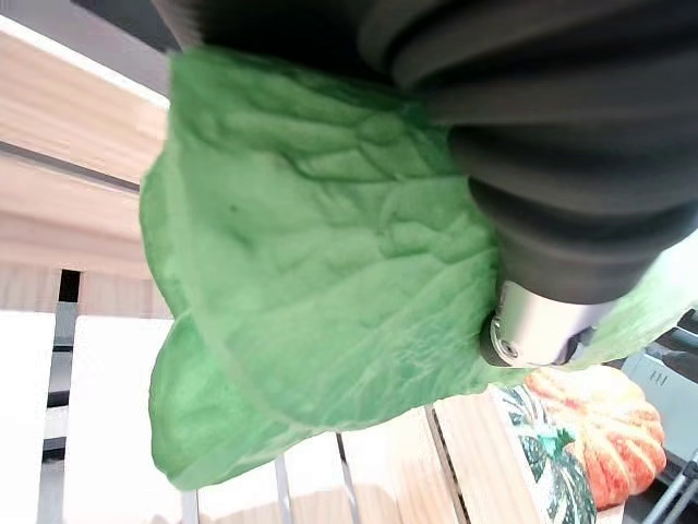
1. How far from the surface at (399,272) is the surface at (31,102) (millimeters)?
224 mm
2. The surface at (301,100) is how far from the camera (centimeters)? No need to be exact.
7 cm
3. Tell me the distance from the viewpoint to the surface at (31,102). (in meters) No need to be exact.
0.18 m
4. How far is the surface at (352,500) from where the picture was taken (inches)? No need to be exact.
14 in
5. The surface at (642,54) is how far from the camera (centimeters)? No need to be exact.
4 cm
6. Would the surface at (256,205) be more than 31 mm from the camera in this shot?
yep
